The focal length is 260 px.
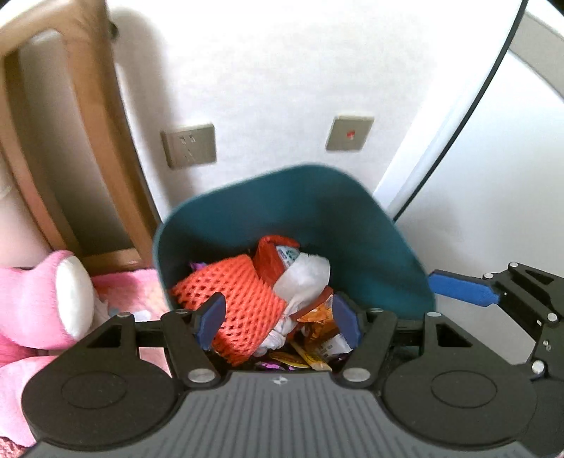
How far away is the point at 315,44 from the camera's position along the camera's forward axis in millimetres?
295

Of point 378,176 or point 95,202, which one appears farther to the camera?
point 378,176

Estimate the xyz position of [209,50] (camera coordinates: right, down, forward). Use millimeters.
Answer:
(-92, -243, 276)

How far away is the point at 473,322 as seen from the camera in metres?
0.42

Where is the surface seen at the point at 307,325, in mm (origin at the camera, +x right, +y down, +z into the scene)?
(35, 115, 319)

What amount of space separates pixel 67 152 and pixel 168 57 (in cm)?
20.0

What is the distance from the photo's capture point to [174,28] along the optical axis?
0.24 metres

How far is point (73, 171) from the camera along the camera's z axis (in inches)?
11.88

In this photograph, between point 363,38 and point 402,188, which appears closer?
point 363,38

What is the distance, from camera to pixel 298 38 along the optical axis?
28.4 centimetres

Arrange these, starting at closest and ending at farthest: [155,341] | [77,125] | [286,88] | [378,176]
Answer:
1. [155,341]
2. [77,125]
3. [286,88]
4. [378,176]

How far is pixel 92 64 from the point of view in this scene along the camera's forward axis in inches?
7.43

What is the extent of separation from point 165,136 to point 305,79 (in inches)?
9.14

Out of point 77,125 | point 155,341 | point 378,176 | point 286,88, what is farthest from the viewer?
point 378,176

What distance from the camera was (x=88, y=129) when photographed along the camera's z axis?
0.24 metres

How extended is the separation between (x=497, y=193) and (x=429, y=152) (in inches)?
6.58

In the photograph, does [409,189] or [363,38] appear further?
[409,189]

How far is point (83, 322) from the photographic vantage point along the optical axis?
306 millimetres

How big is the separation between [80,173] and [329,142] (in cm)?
42.0

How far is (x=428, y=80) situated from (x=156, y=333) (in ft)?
1.70

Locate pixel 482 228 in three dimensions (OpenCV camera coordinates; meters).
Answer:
(0.385, -0.012, 0.388)

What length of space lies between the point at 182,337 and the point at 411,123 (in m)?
0.52

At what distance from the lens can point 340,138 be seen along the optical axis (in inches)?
17.34
